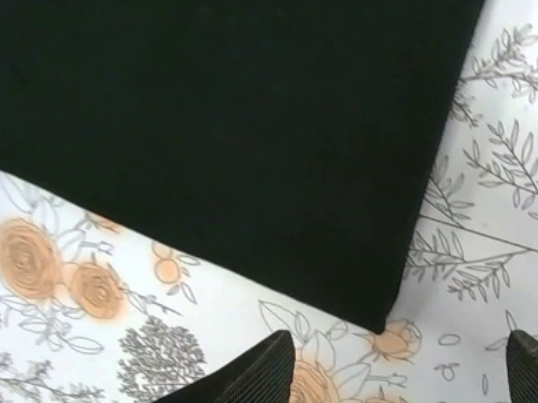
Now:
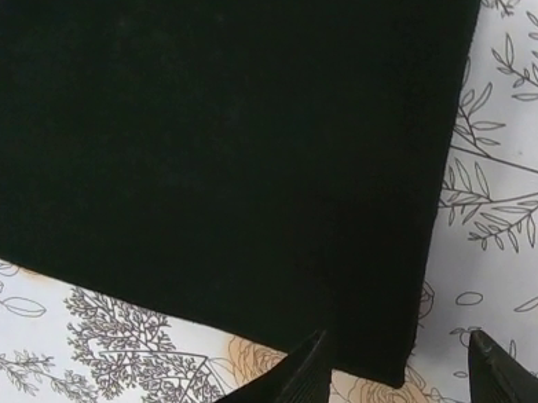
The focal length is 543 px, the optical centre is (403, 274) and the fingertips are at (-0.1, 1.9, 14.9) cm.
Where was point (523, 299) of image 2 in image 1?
[492, 340]
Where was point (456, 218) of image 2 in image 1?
[438, 274]
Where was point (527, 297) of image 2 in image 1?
[495, 338]
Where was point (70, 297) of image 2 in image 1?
[125, 337]
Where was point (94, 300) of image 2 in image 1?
[144, 340]
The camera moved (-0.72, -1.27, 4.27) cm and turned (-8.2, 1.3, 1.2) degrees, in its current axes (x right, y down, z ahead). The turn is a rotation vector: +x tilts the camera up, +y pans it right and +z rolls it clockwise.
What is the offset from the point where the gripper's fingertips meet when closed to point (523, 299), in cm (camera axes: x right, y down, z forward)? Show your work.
Match in image 1: (492, 340)
Lens distortion: small
With the camera's turn undone = (492, 340) rotated by (8.2, -1.3, -1.2) degrees = (479, 260)
Parallax in x = 479 - 523 = -44 px
Pixels from centre = 479 - 403 = 76 px
Depth = (focal length × move right - pixels from centre × move ahead) / parallax = (543 × (-0.72) - 76 × 4.27) / (-44) = (-390.96 - 324.52) / (-44) = -715.48 / (-44) = 16.3 cm
Right of the camera = (x - centre x) × depth / focal length = (523 - 403) × 16.3 / 543 = 3.6 cm
Down from the camera = (y - centre y) × depth / focal length = (299 - 274) × 16.3 / 543 = 0.8 cm
Offset = (right, down, depth) - fingertips = (3.6, 0.8, 16.3) - (-0.1, 1.9, 14.9) = (3.7, -1.1, 1.4) cm
Between the fingers? no
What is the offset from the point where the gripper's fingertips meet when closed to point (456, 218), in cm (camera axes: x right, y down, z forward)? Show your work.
Match in image 1: (438, 274)
Lens distortion: small
With the camera's turn undone = (438, 274) rotated by (8.2, -1.3, -1.2) degrees = (425, 195)
Parallax in x = 425 - 456 = -31 px
Pixels from centre = 425 - 403 = 22 px
Depth = (focal length × move right - pixels from centre × move ahead) / parallax = (543 × (-0.72) - 22 × 4.27) / (-31) = (-390.96 - 93.94) / (-31) = -484.9 / (-31) = 15.6 cm
Right of the camera = (x - centre x) × depth / focal length = (456 - 403) × 15.6 / 543 = 1.5 cm
Down from the camera = (y - centre y) × depth / focal length = (218 - 274) × 15.6 / 543 = -1.6 cm
Offset = (right, down, depth) - fingertips = (1.5, -1.6, 15.6) - (-0.1, 1.9, 14.9) = (1.6, -3.5, 0.7) cm
Between the fingers? no
